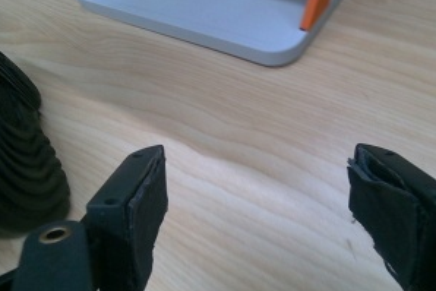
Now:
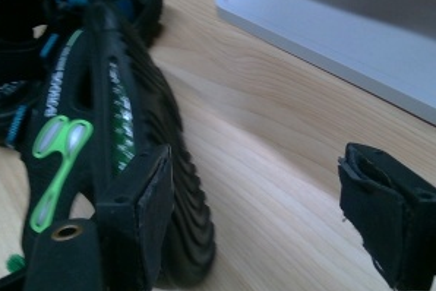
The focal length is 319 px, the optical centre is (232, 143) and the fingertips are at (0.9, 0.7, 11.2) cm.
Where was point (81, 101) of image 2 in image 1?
out of view
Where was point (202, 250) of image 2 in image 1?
[36, 200]
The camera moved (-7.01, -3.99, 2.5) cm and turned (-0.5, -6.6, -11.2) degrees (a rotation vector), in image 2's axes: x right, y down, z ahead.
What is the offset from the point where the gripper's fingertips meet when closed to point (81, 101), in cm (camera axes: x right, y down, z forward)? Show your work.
Same point in image 1: out of view, so can't triangulate
Estimated depth ≈ 15.4 cm
Right of the camera = (x − centre x) × depth / focal length = (81 − 232) × 15.4 / 319 = -7.3 cm
Down from the camera = (y − centre y) × depth / focal length = (101 − 143) × 15.4 / 319 = -2.0 cm
Offset = (right, down, depth) − fingertips = (-7.3, -2.0, 15.4) − (0.9, 0.7, 11.2) = (-8.2, -2.7, 4.2) cm
Is that point where the fingertips would close? no
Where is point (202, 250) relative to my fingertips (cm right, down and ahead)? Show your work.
Same point in image 1: (36, 200)
Lens distortion: small
Without the rotation = (36, 200) rotated by (0.5, 6.6, 11.2) degrees = (77, 160)
Parallax in x = 77 − 202 = -125 px
Pixels from centre = 77 − 232 = -155 px
Depth = (focal length × move right − pixels from centre × move ahead) / parallax = (319 × (-7.01) − (-155) × 2.5) / (-125) = (-2236.19 − (-387.5)) / (-125) = -1848.69 / (-125) = 14.8 cm
Right of the camera = (x − centre x) × depth / focal length = (202 − 232) × 14.8 / 319 = -1.4 cm
Down from the camera = (y − centre y) × depth / focal length = (250 − 143) × 14.8 / 319 = 5.0 cm
Offset = (right, down, depth) − fingertips = (-1.4, 5.0, 14.8) − (0.9, 0.7, 11.2) = (-2.3, 4.3, 3.6) cm
Is that point where the fingertips would close? no
